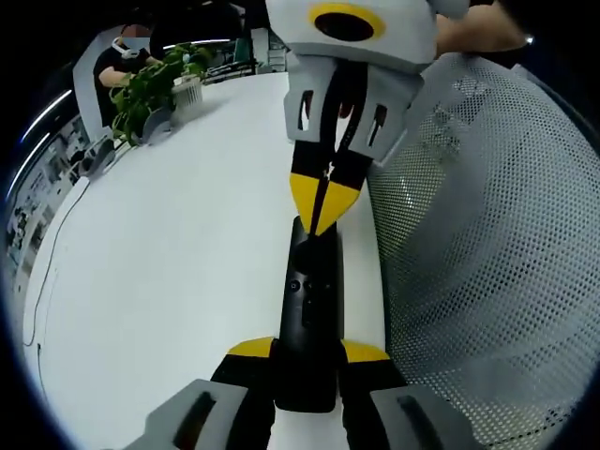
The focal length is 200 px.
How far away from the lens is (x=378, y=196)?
0.200m

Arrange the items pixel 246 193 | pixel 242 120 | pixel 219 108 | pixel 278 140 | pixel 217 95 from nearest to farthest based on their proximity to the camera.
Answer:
pixel 246 193 < pixel 278 140 < pixel 242 120 < pixel 219 108 < pixel 217 95

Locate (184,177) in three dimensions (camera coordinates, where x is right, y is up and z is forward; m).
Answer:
(-0.184, 0.095, 0.232)

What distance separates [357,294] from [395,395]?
93 millimetres

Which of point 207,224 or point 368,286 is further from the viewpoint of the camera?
point 207,224

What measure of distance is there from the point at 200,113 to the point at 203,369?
2.055 feet

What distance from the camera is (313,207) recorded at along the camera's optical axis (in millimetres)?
131

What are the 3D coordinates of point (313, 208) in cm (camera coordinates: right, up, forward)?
(0.1, 2.3, 13.2)

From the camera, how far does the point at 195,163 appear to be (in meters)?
0.251

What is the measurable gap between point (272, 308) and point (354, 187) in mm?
101

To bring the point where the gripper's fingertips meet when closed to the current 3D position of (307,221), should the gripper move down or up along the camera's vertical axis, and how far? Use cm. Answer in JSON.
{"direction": "up", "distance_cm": 6.6}

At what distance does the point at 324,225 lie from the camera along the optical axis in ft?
0.447

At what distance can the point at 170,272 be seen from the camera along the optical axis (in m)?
0.149

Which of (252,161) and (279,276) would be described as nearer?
(279,276)

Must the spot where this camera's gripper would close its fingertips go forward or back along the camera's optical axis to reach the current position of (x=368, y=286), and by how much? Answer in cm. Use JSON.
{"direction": "forward", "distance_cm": 2.2}

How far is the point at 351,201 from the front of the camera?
0.121m

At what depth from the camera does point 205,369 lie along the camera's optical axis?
0.106 meters

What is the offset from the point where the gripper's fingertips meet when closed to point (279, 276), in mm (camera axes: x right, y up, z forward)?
(-22, 25, 27)

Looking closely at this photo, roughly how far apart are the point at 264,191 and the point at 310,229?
9.2 cm

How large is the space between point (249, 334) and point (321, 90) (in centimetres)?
16.3

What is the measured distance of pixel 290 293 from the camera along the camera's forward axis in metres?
0.128

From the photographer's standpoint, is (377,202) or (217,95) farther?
(217,95)

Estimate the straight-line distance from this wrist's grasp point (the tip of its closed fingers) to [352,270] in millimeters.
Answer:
55

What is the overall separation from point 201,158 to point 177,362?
0.924ft

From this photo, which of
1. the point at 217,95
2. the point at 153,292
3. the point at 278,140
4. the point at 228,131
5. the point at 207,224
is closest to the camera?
the point at 153,292

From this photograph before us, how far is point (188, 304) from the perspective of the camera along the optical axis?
0.439ft

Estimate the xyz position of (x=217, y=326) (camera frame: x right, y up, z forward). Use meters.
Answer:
(-0.070, -0.062, 0.126)
